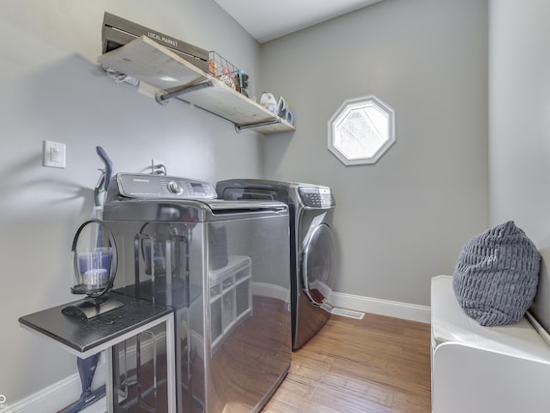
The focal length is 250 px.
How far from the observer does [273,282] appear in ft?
4.01

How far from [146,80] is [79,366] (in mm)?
1527

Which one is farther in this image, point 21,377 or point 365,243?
point 365,243

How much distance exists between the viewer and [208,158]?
2.07 m

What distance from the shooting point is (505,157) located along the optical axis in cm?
128

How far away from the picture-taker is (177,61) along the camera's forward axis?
1.34m

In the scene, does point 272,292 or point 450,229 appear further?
point 450,229

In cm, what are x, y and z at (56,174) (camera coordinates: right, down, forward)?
(-100, -15, 122)

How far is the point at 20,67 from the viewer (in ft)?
3.69

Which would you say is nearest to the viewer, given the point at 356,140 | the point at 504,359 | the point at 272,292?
the point at 504,359

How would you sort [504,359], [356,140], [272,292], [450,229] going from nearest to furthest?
[504,359]
[272,292]
[450,229]
[356,140]

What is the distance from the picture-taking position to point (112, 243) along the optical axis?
3.21 ft

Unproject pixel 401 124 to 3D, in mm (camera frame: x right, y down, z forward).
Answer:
(1055, -679, 2025)

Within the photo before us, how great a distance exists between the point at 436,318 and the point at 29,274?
1.72m

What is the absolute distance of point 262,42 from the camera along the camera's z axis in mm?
2682

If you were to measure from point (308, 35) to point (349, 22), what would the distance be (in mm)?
394

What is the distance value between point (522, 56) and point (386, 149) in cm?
107

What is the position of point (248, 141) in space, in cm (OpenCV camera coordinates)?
(-25, -65, 255)

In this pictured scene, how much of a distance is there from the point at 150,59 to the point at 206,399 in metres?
1.52

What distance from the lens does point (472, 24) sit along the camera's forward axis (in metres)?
1.78

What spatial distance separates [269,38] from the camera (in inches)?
103

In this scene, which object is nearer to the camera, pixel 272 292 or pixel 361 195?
pixel 272 292

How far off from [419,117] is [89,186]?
228 cm
